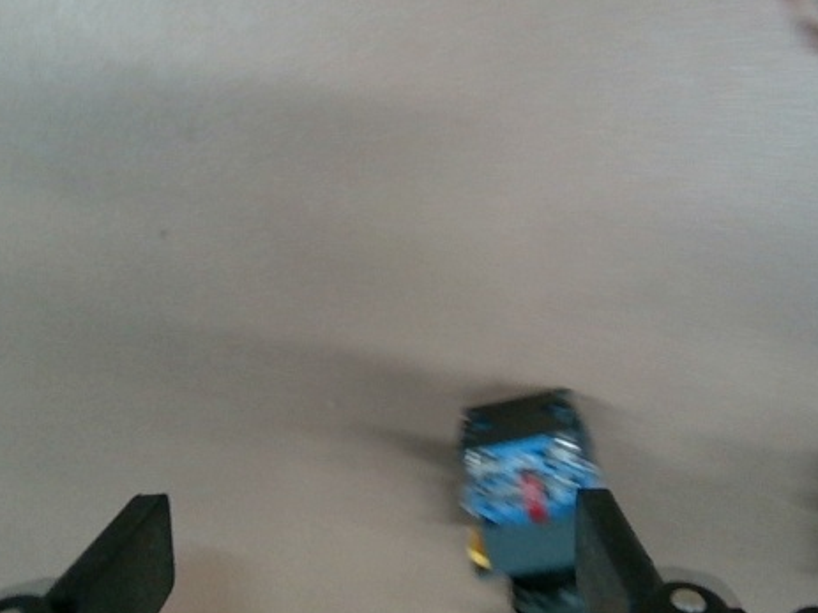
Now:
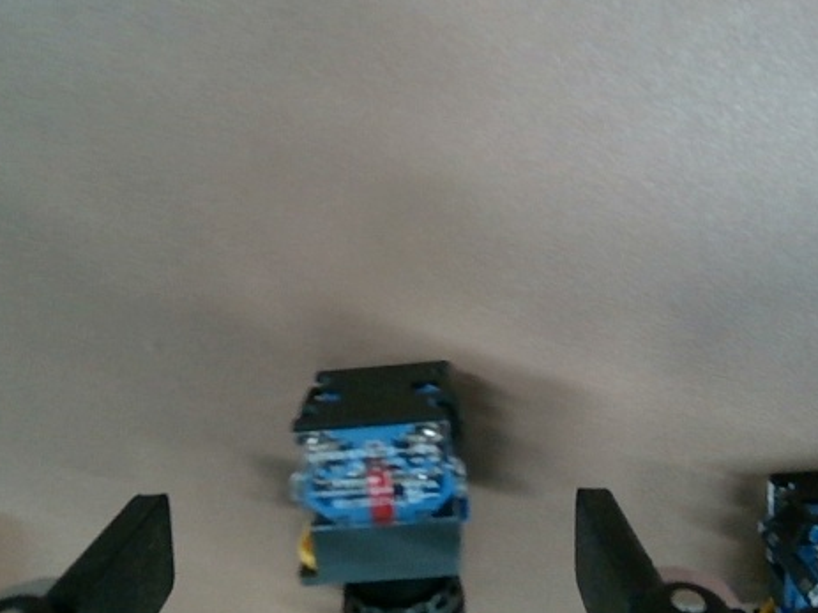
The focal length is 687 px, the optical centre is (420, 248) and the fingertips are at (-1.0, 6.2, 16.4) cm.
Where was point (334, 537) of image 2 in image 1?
[498, 538]
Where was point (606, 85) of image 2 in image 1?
[662, 153]
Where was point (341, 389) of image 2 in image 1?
[488, 419]
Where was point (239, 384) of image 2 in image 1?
[406, 423]
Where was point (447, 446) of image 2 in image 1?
[582, 452]
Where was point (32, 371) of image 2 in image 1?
[244, 433]
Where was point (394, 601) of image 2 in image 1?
[552, 585]
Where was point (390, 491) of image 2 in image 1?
[541, 494]
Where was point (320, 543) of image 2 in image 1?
[488, 544]
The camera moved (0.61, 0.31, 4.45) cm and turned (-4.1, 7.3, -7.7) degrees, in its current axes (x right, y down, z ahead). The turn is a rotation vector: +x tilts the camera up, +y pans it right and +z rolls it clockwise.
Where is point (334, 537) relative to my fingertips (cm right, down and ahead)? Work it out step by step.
Same point in image 1: (498, 538)
Lens distortion: small
Corrected for the turn = (498, 538) rotated by (4.1, -7.3, 7.7) degrees = (374, 483)
Shift in y = 483 − 537 = -54 px
Pixels from centre = 483 − 248 = 235 px
Depth = (focal length × move down − pixels from centre × move ahead) ÷ shift = (687 × 0.31 − 235 × 4.45) ÷ (-54) = (212.97 − 1045.75) ÷ (-54) = -832.78 ÷ (-54) = 15.4 cm
Right of the camera = (x − centre x) × depth ÷ focal length = (334 − 420) × 15.4 ÷ 687 = -1.9 cm
Down from the camera = (y − centre y) × depth ÷ focal length = (537 − 248) × 15.4 ÷ 687 = 6.5 cm
Offset = (right, down, depth) − fingertips = (-1.9, 6.5, 15.4) − (-1.0, 6.2, 16.4) = (-0.9, 0.3, -1.0) cm
Between the fingers? yes
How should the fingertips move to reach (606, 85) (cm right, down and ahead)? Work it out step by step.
Same point in image 1: (662, 153)
Lens distortion: small
Corrected for the turn = (662, 153) rotated by (4.1, -7.3, 7.7) degrees = (583, 134)
Shift in y = 134 − 85 = 49 px
Pixels from centre = 134 − 248 = -114 px
Depth = (focal length × move down − pixels from centre × move ahead) ÷ shift = (687 × 0.31 − (-114) × 4.45) ÷ 49 = (212.97 − (-507.3)) ÷ 49 = 720.27 ÷ 49 = 14.7 cm
Right of the camera = (x − centre x) × depth ÷ focal length = (606 − 420) × 14.7 ÷ 687 = 4.0 cm
Down from the camera = (y − centre y) × depth ÷ focal length = (85 − 248) × 14.7 ÷ 687 = -3.5 cm
Offset = (right, down, depth) − fingertips = (4.0, -3.5, 14.7) − (-1.0, 6.2, 16.4) = (5.0, -9.7, -1.7) cm
Between the fingers? no
